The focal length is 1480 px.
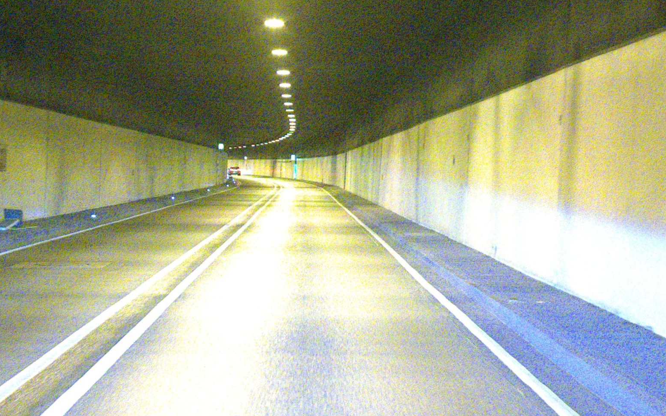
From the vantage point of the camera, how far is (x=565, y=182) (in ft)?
59.4

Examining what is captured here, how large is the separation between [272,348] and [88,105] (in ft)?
96.0

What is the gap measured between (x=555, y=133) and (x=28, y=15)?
54.8 feet

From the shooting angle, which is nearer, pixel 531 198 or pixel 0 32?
pixel 531 198

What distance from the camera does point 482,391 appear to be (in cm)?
1073

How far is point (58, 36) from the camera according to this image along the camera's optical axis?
36290 millimetres

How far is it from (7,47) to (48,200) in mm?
6278

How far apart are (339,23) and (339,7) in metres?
3.22

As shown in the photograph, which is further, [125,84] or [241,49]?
[125,84]

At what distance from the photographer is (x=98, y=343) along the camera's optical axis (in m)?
13.2

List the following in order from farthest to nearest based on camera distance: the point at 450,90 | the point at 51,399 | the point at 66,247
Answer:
the point at 450,90 > the point at 66,247 > the point at 51,399

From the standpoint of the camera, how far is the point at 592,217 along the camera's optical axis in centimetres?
1619

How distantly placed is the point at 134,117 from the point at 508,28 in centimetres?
2948

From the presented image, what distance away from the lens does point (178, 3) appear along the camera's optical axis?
96.9 feet

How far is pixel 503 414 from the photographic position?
9665mm

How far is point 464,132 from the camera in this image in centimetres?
3051

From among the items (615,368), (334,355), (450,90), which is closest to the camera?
(615,368)

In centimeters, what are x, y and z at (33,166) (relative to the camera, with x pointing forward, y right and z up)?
(3386, -687, 95)

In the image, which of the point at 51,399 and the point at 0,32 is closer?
the point at 51,399

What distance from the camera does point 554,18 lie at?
1955cm

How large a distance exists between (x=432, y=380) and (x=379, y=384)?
0.48 metres

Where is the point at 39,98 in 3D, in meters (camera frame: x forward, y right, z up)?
(34.08, -6.79, 2.52)

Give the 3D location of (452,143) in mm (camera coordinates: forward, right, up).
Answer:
(33499, 2720, 1453)
